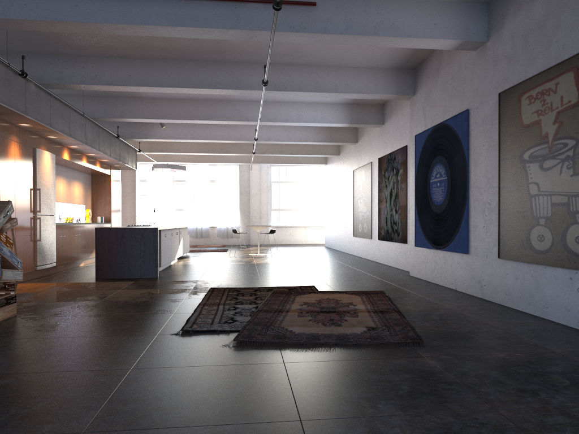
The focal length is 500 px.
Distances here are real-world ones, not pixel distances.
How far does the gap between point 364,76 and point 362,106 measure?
9.73 ft

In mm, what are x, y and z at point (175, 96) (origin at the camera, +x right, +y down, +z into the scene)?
(-3129, -3043, 11571)

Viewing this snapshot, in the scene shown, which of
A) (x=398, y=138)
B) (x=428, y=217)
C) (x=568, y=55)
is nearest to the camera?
(x=568, y=55)

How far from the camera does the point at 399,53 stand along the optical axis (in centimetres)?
865

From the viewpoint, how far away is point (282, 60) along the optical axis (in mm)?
9035

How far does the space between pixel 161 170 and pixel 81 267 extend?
4668 millimetres

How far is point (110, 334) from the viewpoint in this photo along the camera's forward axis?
4707 mm

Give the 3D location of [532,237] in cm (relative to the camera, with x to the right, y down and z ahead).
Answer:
(251, 10, 566)

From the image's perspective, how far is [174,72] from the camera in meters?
8.97

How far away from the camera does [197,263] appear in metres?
12.7

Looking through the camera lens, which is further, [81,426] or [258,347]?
[258,347]

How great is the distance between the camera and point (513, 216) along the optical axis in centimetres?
607

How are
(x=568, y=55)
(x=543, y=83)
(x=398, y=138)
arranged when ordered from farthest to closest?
(x=398, y=138), (x=543, y=83), (x=568, y=55)

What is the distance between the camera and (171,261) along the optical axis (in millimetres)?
12045

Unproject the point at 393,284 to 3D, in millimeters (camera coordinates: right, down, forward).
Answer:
(1388, 953, 8427)

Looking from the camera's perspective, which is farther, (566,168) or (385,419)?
(566,168)

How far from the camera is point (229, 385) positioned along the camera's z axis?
10.7ft

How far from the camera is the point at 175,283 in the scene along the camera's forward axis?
8647 millimetres

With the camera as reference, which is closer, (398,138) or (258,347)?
(258,347)

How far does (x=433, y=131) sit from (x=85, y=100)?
795 centimetres

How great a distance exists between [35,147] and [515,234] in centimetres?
844

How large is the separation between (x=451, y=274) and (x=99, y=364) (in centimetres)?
565

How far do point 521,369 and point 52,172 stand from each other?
9494 mm
